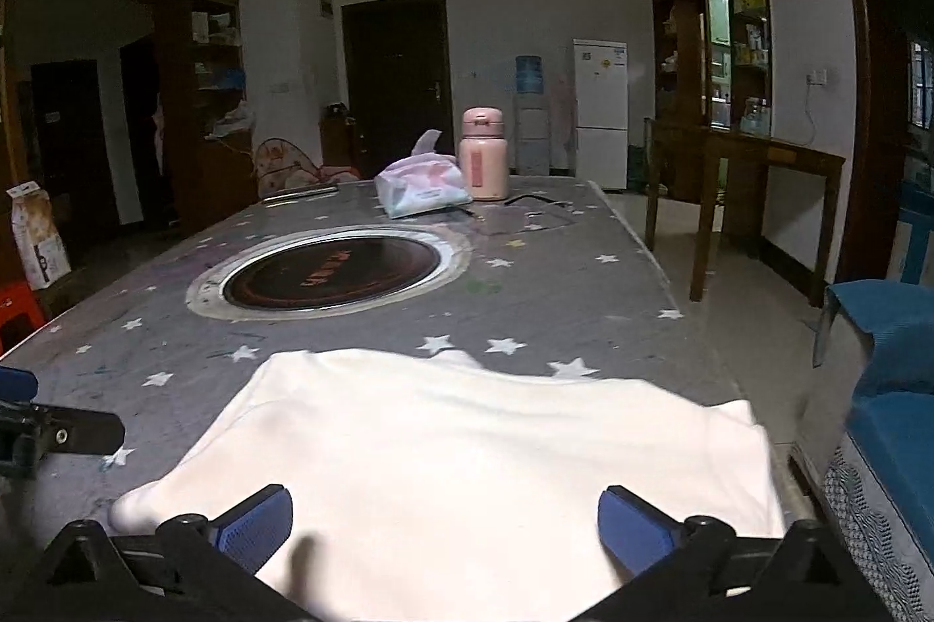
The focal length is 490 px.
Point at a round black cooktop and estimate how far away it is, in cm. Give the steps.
Position in the image: (329, 273)
Edge pixels: (224, 291), (439, 253)
Span in pixels = sqrt((439 - 224)^2 + (291 - 253)^2) = 218 px
Physical span: about 23.0 cm
Depth = focal length * physical span / span in pixels = 490 * 23.0 / 218 = 51.7 cm
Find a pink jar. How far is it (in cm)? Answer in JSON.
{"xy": [483, 149], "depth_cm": 69.4}
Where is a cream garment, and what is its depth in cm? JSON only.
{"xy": [446, 484], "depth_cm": 18.6}
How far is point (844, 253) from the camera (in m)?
1.626
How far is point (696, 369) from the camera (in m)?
0.289
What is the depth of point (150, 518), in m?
0.152
